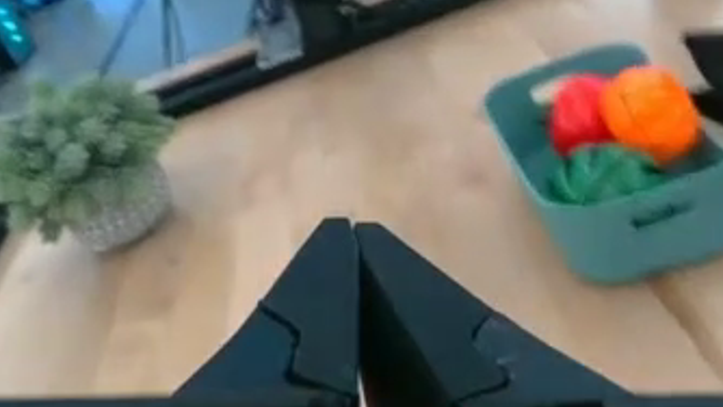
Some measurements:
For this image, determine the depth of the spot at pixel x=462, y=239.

Depth: 0.451 meters.

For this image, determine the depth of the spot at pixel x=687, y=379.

It's 0.329 meters away.

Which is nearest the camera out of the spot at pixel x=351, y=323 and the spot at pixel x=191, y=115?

The spot at pixel x=351, y=323 is closest.

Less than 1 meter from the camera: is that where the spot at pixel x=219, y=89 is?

yes

